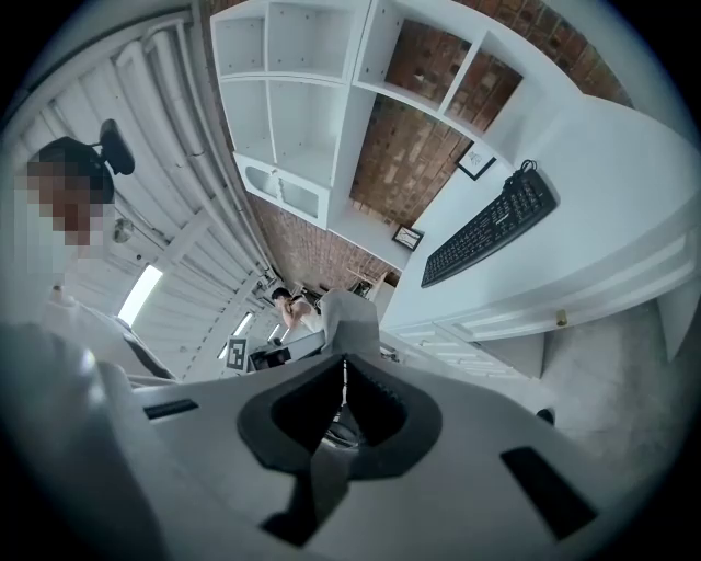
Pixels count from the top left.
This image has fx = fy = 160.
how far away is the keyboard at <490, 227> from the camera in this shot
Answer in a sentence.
Relative to the camera, the keyboard at <490, 227> sits at a depth of 31 cm.
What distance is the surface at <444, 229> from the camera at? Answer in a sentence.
The surface at <444, 229> has a depth from the camera of 64 cm.
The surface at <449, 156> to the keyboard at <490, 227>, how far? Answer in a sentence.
A straight line from the surface at <449, 156> to the keyboard at <490, 227> would be 50 cm long.
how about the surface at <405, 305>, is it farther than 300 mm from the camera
yes
